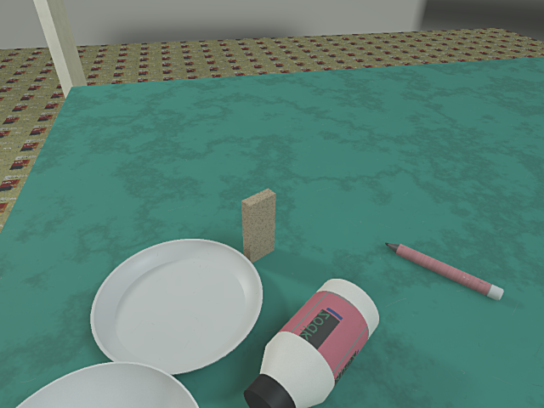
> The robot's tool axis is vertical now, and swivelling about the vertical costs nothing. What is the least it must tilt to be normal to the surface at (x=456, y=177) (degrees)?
0
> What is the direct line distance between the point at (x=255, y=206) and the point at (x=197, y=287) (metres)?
0.085
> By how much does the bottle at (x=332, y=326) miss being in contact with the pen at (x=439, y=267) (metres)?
0.097
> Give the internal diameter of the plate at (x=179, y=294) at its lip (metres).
0.127
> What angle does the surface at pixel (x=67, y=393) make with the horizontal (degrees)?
64
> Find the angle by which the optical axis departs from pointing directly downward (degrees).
53
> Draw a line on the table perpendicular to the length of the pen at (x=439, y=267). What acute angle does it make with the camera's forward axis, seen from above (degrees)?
37
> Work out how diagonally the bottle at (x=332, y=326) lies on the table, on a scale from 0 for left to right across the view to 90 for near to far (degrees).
50
